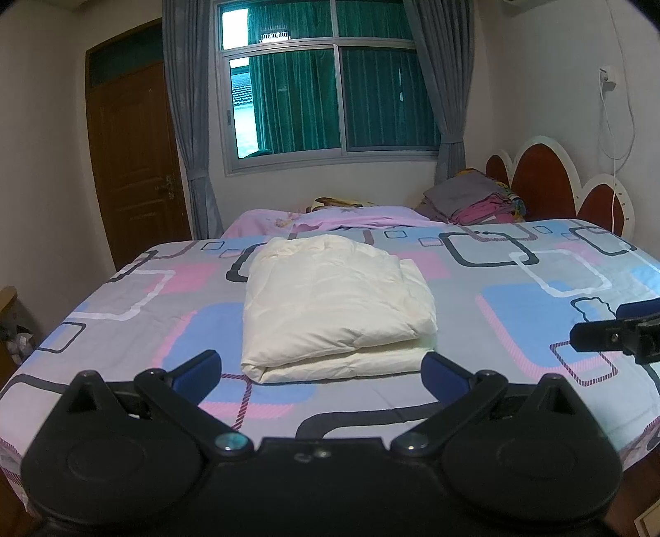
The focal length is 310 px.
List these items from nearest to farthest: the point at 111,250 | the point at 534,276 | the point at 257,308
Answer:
the point at 257,308 → the point at 534,276 → the point at 111,250

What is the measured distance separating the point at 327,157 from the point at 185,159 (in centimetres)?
109.2

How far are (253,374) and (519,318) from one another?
428mm

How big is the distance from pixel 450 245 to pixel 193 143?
1.980 m

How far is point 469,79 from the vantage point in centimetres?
192.4

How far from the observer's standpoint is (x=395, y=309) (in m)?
0.357

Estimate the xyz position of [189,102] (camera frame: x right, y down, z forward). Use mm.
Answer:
(-1005, -1306, 1813)

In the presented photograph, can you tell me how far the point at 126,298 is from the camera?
62.3 centimetres

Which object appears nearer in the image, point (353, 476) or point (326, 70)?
point (353, 476)

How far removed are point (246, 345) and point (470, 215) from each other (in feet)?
5.633

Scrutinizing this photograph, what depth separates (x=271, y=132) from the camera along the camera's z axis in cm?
217.7

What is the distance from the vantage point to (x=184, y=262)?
81.8 centimetres

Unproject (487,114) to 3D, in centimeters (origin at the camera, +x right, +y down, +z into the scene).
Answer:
(136.3, -140.9, 206.6)

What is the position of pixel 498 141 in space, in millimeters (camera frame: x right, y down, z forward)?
(1419, -1149, 2073)

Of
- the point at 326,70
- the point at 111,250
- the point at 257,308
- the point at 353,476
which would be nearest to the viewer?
the point at 353,476

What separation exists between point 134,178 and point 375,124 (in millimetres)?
2033

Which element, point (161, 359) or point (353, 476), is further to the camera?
point (161, 359)

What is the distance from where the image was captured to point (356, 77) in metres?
2.022

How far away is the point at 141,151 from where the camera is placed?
2027 mm

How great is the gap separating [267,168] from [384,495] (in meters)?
2.412

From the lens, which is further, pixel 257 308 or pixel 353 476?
pixel 257 308

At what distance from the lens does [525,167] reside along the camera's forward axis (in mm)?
1681

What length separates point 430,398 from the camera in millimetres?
329
